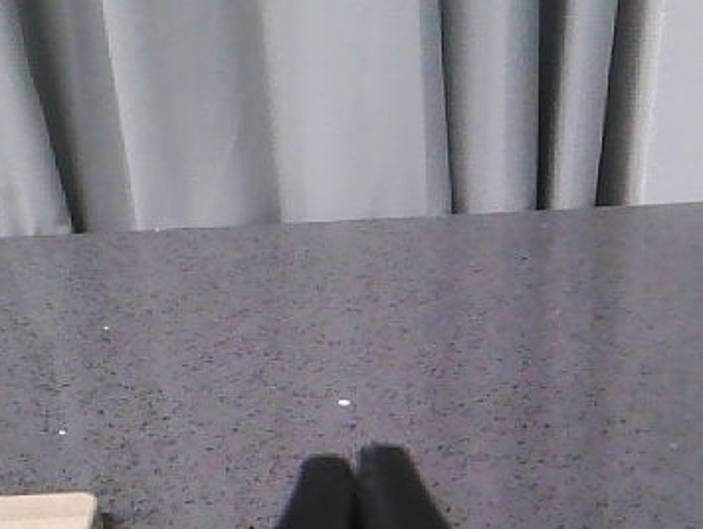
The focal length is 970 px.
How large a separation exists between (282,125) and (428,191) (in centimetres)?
12.3

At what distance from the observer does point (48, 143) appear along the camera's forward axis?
0.727 m

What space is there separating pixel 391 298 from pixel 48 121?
0.960ft

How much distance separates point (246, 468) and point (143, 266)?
0.249 metres

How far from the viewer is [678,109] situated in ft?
2.370

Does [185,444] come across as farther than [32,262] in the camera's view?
No

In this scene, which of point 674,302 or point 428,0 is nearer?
point 674,302

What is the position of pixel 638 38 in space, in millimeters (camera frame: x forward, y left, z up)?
(711, -211, 166)

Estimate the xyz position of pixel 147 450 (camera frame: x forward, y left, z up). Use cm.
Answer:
(51.1, 10.7, -9.7)

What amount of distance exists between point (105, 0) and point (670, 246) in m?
0.430

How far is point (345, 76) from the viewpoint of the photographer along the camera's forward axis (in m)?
0.711

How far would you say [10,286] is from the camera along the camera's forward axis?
0.680 meters

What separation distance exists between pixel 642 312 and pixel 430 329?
135 millimetres

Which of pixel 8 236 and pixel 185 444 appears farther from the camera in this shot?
pixel 8 236

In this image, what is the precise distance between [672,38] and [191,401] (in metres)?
0.427

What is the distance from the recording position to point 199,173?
0.739 metres

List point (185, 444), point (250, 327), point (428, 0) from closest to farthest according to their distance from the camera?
point (185, 444) < point (250, 327) < point (428, 0)

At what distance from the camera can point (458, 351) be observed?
581mm

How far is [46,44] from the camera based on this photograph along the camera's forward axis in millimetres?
700

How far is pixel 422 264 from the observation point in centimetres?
68.5

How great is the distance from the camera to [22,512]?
44.4 centimetres

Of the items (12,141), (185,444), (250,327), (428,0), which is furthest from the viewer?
(12,141)

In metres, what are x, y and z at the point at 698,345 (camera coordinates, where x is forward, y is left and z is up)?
(0.574, -0.205, -0.048)
